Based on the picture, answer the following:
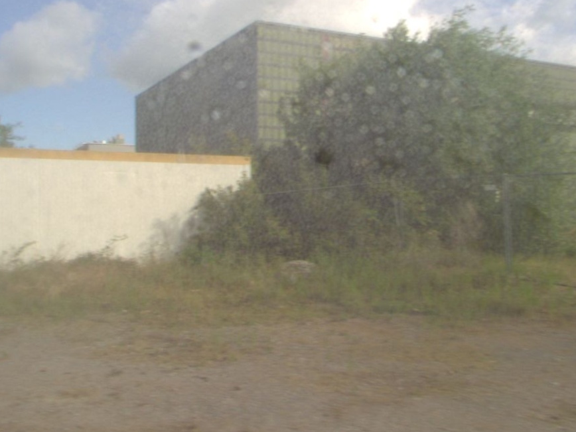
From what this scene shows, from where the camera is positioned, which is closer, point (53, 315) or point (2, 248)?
point (53, 315)

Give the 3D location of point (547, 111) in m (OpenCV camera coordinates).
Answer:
(7.91, -3.08, 20.17)

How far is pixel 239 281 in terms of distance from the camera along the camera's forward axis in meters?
12.5

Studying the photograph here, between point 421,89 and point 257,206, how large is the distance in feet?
17.9

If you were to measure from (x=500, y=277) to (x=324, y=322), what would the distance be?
10.4 feet

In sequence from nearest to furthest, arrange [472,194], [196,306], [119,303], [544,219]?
[196,306], [119,303], [544,219], [472,194]

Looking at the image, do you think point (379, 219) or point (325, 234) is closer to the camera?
point (325, 234)

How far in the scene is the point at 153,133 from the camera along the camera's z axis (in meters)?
47.7

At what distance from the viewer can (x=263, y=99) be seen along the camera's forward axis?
31.9 meters

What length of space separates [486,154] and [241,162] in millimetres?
6488

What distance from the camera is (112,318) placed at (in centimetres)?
896

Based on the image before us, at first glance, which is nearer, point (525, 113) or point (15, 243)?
point (15, 243)

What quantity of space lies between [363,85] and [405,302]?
979 cm

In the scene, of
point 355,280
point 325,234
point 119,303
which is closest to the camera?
point 119,303

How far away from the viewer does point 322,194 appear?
54.7 ft

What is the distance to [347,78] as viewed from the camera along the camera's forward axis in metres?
19.0

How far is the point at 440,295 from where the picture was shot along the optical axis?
1087 cm

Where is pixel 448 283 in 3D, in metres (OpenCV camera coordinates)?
(2.70, 1.09, 11.07)

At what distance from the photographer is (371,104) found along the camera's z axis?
60.3 ft

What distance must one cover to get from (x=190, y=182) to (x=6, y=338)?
7.98 metres

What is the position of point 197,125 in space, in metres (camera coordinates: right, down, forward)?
(-5.55, -5.30, 39.44)

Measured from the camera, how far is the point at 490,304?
9792 millimetres

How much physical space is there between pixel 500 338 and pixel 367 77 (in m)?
11.1
